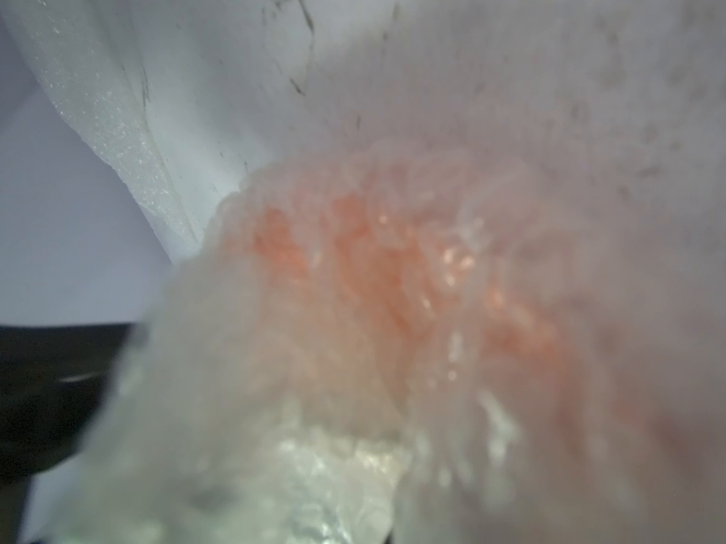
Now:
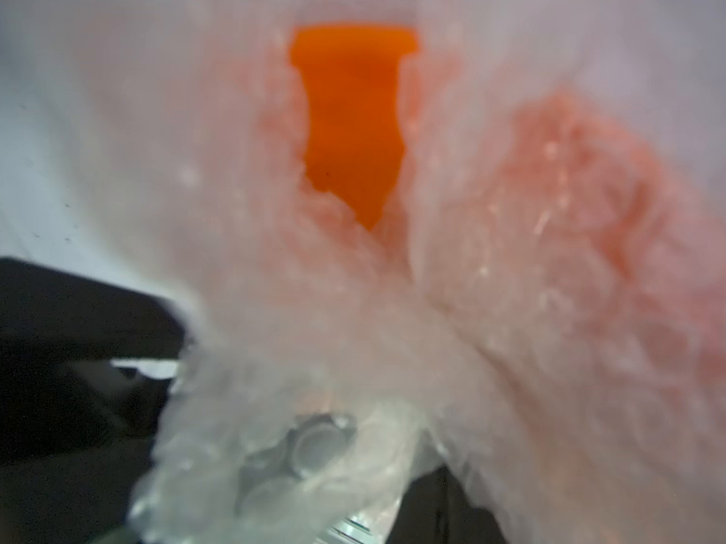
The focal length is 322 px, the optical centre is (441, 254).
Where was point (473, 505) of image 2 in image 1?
moved
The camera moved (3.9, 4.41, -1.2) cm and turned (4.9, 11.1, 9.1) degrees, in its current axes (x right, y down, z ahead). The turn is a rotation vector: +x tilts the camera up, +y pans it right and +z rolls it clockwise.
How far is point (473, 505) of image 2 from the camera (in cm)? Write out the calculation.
Same point in image 1: it moved, so can't triangulate
Estimated depth ≈ 6.4 cm
